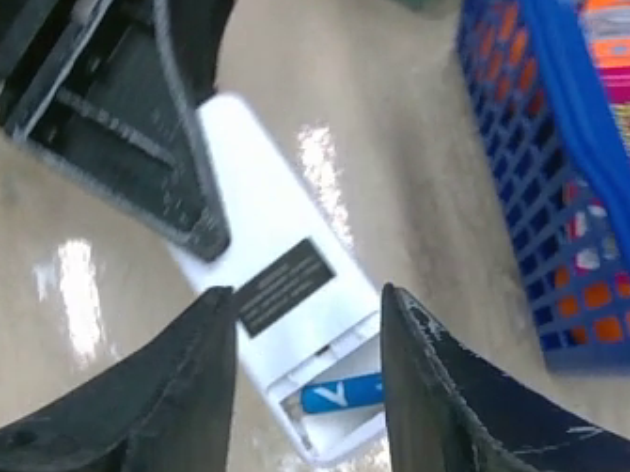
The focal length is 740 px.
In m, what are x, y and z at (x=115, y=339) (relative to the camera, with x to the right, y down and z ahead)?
(-0.116, 0.060, 0.433)

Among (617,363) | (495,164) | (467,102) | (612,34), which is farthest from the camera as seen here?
(467,102)

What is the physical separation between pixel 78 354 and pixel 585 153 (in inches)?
12.06

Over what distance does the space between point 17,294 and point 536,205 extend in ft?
0.984

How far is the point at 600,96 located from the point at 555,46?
2.4cm

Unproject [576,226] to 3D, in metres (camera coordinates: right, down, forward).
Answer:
(0.121, -0.005, 0.342)

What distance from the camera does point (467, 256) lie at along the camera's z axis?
1.490ft

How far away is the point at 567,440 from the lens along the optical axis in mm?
74

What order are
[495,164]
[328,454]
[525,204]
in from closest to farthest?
[328,454] < [525,204] < [495,164]

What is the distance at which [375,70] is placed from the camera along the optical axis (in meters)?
0.489

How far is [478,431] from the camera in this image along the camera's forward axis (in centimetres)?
7.7

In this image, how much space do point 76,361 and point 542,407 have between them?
38.2cm

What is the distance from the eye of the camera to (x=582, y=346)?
14.08 inches

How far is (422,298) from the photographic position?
446 mm

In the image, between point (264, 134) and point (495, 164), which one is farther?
point (495, 164)

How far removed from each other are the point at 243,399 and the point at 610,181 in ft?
0.825

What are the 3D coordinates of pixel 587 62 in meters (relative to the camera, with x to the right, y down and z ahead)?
(0.099, -0.063, 0.265)

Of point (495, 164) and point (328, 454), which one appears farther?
point (495, 164)

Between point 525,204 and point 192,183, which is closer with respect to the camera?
point 192,183

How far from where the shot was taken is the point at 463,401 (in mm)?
88

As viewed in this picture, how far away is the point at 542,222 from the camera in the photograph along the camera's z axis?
38.7cm

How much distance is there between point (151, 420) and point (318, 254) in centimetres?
17.3

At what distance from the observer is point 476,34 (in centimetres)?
42.7
